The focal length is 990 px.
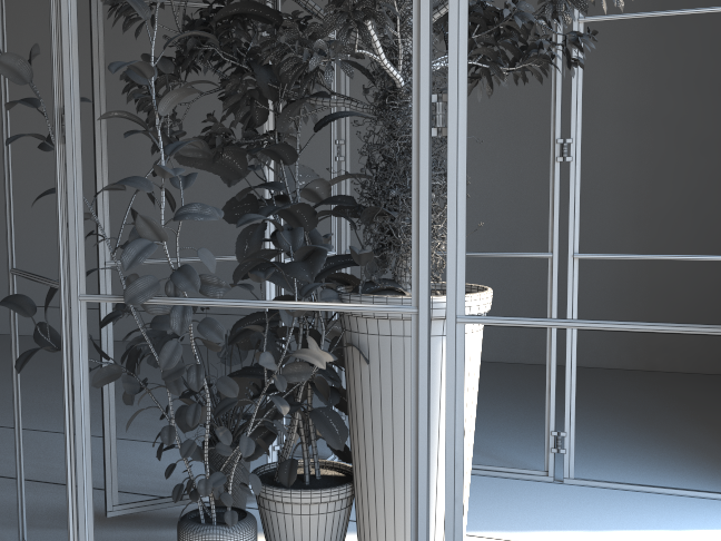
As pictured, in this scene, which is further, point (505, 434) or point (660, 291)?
point (660, 291)

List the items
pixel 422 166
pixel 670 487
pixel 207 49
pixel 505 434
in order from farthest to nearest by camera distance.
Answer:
pixel 505 434
pixel 670 487
pixel 207 49
pixel 422 166

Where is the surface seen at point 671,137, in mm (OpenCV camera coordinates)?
(2429, -1039, 7964)

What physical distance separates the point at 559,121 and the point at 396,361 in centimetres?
195

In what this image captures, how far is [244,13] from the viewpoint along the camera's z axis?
12.6 feet

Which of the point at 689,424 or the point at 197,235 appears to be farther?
the point at 197,235

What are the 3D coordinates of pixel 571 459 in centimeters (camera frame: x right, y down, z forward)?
(105, 94, 496)

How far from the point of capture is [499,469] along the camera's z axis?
5085 mm

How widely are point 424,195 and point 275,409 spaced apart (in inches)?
53.7

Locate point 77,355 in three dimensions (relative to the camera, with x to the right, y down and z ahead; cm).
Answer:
(-87, 26, 299)

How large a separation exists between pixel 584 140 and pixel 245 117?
4752mm

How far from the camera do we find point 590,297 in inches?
325

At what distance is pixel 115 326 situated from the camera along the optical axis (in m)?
9.76

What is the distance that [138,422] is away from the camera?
6.22 meters

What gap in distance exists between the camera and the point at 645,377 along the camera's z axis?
7830mm

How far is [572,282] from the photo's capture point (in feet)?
16.0

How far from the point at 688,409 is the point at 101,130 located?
445 centimetres

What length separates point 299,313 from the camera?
324 centimetres

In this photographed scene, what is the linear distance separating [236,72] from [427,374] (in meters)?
1.76

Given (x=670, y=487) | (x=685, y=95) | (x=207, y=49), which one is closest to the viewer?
(x=207, y=49)

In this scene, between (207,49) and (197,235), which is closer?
(207,49)

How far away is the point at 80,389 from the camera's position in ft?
9.81

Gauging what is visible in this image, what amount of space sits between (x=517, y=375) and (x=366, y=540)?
4.48 metres
